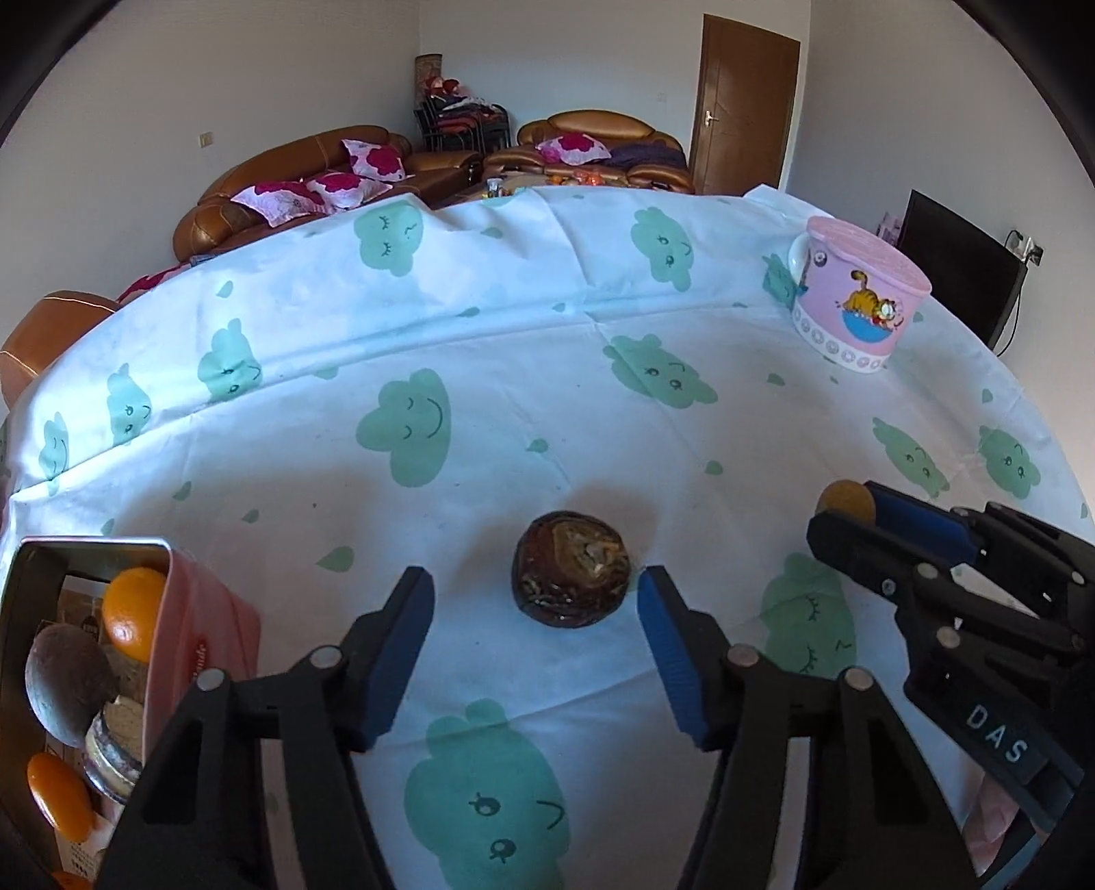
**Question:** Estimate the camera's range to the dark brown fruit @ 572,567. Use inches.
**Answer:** around 4.6 inches

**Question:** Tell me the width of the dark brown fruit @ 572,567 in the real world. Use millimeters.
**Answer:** around 34 millimeters

